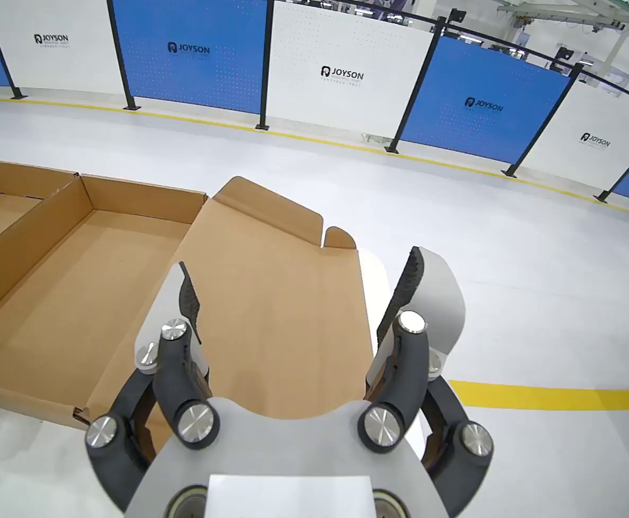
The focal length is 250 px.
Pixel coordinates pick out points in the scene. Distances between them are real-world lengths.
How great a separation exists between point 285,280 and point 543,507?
1.242 meters

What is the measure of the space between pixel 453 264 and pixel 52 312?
1.767 m

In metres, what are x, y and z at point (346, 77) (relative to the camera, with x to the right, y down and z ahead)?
(0.281, -1.718, 2.370)

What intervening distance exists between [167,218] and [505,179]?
3.509m

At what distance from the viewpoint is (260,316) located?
30.7cm

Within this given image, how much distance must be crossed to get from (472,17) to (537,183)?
2429 millimetres

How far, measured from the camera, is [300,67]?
2.304 m

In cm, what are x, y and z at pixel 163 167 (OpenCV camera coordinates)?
(-111.4, -66.2, 178.2)

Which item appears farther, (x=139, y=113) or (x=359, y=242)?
(x=139, y=113)

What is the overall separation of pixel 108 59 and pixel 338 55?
2194 mm

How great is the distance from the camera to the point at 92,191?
0.380 meters

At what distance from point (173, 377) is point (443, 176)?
2944 millimetres

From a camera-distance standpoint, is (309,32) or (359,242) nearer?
(359,242)

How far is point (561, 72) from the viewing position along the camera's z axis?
7.634 ft

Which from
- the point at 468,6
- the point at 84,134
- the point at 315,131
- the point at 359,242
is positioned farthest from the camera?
the point at 468,6

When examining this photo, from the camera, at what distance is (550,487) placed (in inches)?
34.06

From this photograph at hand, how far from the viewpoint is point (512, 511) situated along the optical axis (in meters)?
0.794

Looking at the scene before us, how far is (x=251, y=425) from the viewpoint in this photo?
0.200ft

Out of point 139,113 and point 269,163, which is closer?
point 269,163

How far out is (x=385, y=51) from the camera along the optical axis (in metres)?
2.212

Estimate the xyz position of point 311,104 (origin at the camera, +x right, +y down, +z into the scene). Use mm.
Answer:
(-54, -1563, 2546)

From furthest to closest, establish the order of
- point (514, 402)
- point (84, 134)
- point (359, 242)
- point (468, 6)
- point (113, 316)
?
point (468, 6) → point (84, 134) → point (359, 242) → point (514, 402) → point (113, 316)

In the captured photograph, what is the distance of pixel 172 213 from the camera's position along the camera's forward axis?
16.29 inches
